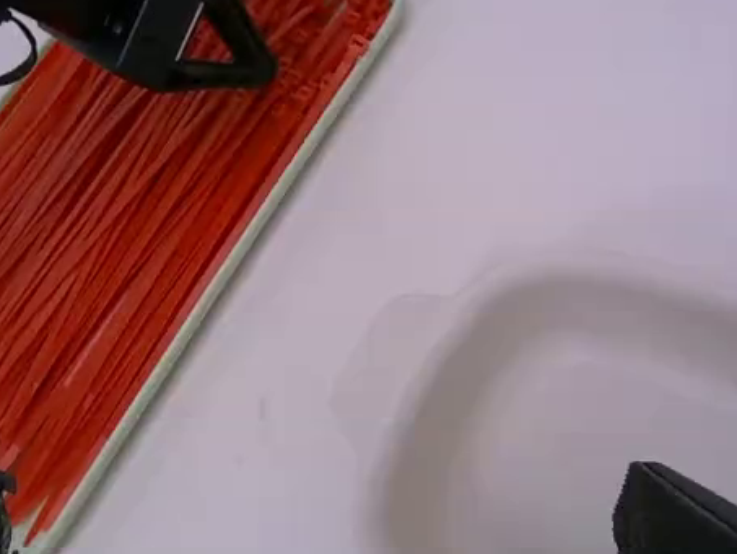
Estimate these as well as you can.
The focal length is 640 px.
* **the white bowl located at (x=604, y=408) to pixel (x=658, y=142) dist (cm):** 12.0
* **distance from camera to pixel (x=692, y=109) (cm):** 28.5
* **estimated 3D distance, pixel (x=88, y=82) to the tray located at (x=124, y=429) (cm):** 23.9
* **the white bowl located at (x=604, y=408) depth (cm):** 24.3
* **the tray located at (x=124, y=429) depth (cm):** 29.2
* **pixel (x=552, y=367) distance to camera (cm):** 25.4
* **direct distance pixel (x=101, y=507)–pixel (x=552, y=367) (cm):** 21.3
